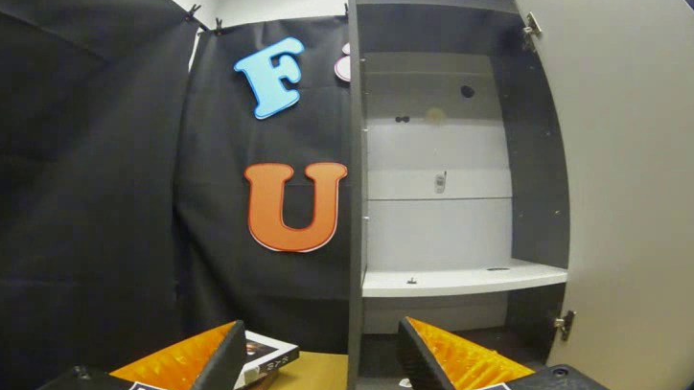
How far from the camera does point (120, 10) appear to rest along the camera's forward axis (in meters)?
0.609

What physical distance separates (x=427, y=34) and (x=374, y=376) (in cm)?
77.2

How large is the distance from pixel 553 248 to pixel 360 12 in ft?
2.002

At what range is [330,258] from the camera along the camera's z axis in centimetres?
78.5

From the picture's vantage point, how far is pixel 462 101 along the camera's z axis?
2.247ft

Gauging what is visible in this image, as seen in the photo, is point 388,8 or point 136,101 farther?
point 136,101

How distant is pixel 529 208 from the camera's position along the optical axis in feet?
1.804

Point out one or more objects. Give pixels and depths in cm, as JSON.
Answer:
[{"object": "cabinet", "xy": [450, 225], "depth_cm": 65.8}]

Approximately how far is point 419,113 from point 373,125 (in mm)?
116

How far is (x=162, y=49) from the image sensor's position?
774mm

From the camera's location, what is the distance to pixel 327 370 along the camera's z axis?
63.4 cm

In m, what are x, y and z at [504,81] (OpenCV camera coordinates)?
(0.381, -0.303, 0.620)

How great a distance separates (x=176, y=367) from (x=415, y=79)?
2.527 ft

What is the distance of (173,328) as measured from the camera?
73.0 centimetres

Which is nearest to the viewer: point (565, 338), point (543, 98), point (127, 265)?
point (565, 338)

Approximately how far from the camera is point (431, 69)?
0.700 meters

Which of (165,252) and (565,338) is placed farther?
(165,252)

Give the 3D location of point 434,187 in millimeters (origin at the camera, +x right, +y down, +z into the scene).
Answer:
(197, -19, 668)
